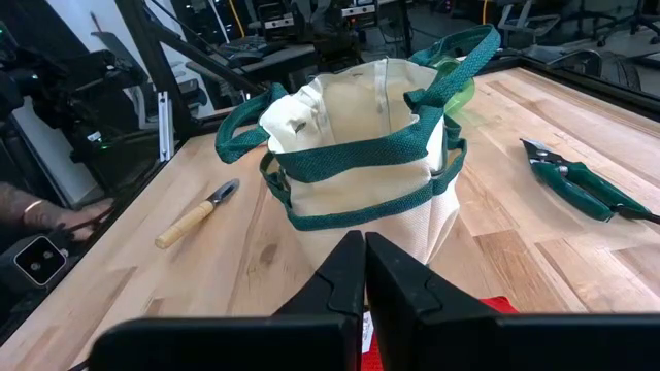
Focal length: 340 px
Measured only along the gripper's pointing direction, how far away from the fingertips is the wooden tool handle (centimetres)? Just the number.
23.8
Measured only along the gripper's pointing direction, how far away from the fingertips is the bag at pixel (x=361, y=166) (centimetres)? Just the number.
9.1
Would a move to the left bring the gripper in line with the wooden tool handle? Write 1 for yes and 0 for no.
1
